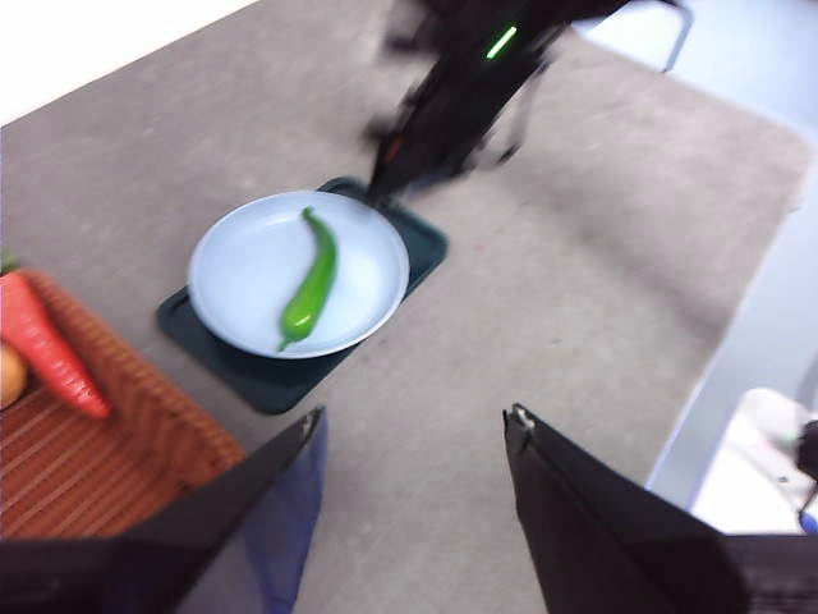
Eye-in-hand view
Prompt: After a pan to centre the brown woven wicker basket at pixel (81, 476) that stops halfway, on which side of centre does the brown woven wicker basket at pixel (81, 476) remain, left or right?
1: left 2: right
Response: 1

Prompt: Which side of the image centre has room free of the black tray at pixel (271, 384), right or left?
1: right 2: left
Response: 1

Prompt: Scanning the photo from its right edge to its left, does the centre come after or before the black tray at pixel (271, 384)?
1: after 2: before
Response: 2

